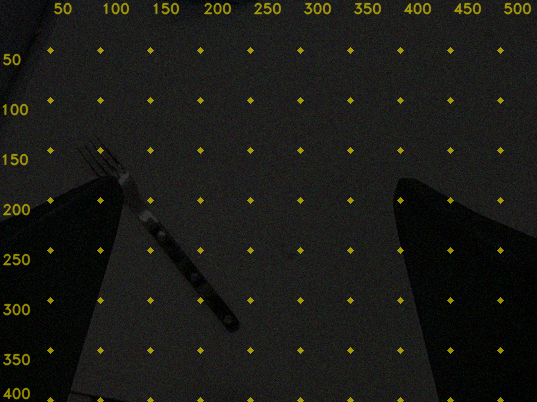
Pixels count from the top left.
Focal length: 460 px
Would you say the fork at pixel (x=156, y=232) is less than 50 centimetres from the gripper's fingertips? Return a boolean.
True
